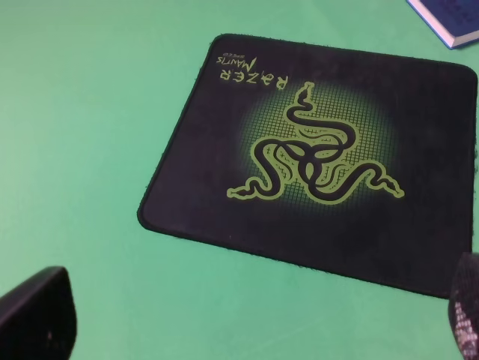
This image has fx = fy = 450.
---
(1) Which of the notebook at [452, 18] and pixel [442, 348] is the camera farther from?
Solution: the notebook at [452, 18]
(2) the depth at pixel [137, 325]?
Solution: 35.1 centimeters
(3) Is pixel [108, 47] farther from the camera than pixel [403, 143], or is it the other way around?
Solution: pixel [108, 47]
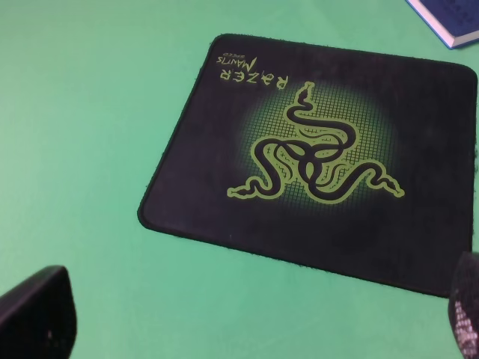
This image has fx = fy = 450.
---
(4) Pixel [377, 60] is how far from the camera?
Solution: 47.7 centimeters
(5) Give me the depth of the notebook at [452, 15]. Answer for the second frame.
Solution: 49.6 centimeters
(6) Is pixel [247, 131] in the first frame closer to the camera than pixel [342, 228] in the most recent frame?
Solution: nope
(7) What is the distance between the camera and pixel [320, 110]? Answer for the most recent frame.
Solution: 44.7 centimeters
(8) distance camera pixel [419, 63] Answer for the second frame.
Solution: 47.1 centimeters
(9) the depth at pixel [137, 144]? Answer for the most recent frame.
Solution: 43.9 centimeters
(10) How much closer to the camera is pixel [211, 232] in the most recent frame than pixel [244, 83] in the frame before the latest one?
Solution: 8.5 centimeters
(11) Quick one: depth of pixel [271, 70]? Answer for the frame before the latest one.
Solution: 47.8 centimeters
